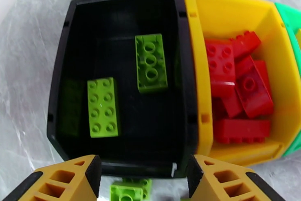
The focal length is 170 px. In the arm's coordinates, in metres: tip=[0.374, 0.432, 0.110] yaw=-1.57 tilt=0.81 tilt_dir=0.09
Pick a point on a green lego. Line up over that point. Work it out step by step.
Green lego: pixel (128, 191)
Spot straight below the gripper: (152, 150)
Gap right in the image ≈ -0.022 m
Gap up in the image ≈ -0.039 m
Image right, in the arm's axes = (cos(yaw), sin(yaw)) = (cos(-1.57), sin(-1.57)) = (0.001, -1.000)
Image up, in the arm's axes = (-sin(yaw), cos(yaw)) = (1.000, 0.001)
Move = gap right * image right + gap up * image up = -0.022 * (0.001, -1.000) + (-0.039) * (1.000, 0.001) = (-0.039, 0.022) m
Goal = tip + move = (0.374, 0.432) + (-0.039, 0.022) = (0.335, 0.454) m
Distance to move = sqrt((-0.039)^2 + 0.022^2) = 0.045 m
Lined up to begin with (within 0.02 m)? 0.045 >= 0.02, so no
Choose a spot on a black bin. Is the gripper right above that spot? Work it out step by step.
Black bin: pixel (58, 75)
Spot straight below the gripper: (152, 150)
Gap right in the image ≈ -0.076 m
Gap up in the image ≈ 0.063 m
Image right, in the arm's axes = (cos(yaw), sin(yaw)) = (cos(-1.57), sin(-1.57)) = (0.001, -1.000)
Image up, in the arm's axes = (-sin(yaw), cos(yaw)) = (1.000, 0.001)
Move = gap right * image right + gap up * image up = -0.076 * (0.001, -1.000) + 0.063 * (1.000, 0.001) = (0.063, 0.076) m
Goal = tip + move = (0.374, 0.432) + (0.063, 0.076) = (0.437, 0.508) m
Distance to move = sqrt(0.063^2 + 0.076^2) = 0.099 m
Lined up (within 0.02 m)? 0.099 >= 0.02, so no
